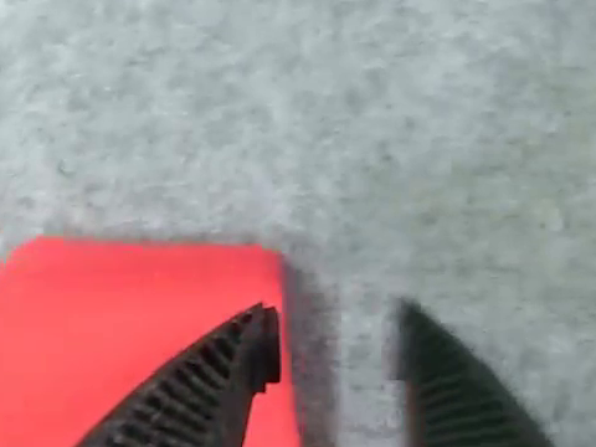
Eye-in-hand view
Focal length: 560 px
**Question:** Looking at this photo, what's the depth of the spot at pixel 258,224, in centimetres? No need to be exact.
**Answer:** 16 cm

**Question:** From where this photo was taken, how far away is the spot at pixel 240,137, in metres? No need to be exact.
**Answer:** 0.16 m

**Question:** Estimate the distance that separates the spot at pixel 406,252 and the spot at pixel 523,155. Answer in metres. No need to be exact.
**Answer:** 0.04 m

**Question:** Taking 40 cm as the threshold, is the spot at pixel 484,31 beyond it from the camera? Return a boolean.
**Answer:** false

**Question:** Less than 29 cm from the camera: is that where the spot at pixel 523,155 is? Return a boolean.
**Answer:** true

